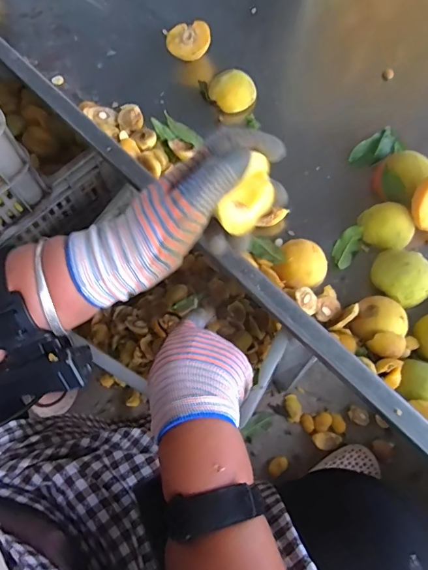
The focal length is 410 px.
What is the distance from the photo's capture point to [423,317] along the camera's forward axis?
1.402ft

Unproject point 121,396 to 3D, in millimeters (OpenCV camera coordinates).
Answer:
(-184, 222, 821)

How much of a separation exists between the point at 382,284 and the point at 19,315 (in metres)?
0.346

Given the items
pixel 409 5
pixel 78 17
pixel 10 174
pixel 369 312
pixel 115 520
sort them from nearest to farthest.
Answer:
pixel 115 520 → pixel 369 312 → pixel 10 174 → pixel 78 17 → pixel 409 5

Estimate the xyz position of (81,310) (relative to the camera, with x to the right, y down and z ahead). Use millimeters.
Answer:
(-99, 19, 308)

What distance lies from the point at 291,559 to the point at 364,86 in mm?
858

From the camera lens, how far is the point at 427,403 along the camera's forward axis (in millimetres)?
369

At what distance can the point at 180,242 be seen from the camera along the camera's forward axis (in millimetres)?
274

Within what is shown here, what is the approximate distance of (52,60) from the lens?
621 mm

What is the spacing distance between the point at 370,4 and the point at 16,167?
0.677 m

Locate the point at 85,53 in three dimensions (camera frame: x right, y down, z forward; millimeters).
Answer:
(-194, -348, 624)

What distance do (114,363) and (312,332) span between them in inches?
11.82

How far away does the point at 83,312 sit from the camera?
1.022 ft

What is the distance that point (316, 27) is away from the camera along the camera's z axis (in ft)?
2.536

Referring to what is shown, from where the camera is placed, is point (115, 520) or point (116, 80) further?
point (116, 80)

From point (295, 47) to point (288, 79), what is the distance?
2.42 inches

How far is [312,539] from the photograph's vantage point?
0.375 meters

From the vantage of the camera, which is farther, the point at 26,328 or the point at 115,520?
the point at 115,520

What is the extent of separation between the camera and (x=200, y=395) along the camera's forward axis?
1.056 ft

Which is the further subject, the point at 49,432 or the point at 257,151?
the point at 49,432

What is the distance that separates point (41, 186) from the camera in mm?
648

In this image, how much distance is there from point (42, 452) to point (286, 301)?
0.264 meters

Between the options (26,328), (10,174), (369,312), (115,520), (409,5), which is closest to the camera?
(26,328)
